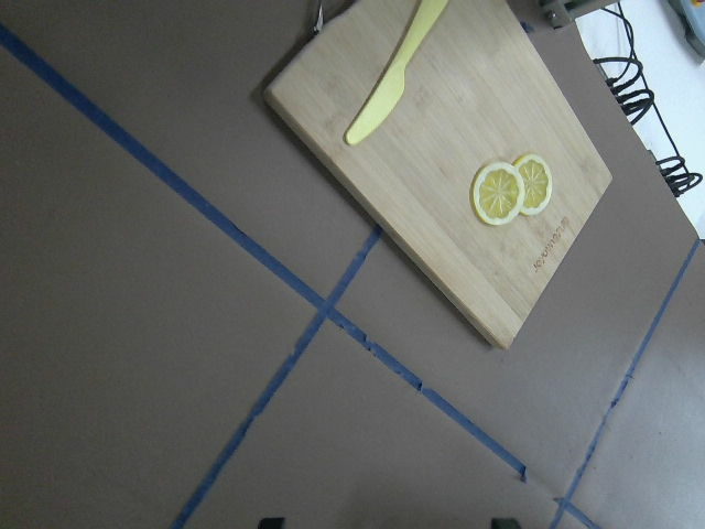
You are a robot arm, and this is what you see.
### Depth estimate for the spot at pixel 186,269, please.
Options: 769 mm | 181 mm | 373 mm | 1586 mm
373 mm

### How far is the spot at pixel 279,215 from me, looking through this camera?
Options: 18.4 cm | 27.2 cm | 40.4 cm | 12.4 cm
40.4 cm

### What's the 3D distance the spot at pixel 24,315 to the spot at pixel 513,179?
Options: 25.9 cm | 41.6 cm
41.6 cm

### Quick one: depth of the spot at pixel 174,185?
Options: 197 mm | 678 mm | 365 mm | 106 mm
365 mm

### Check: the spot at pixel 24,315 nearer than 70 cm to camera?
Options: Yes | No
Yes

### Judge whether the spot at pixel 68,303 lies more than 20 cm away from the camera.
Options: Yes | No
Yes

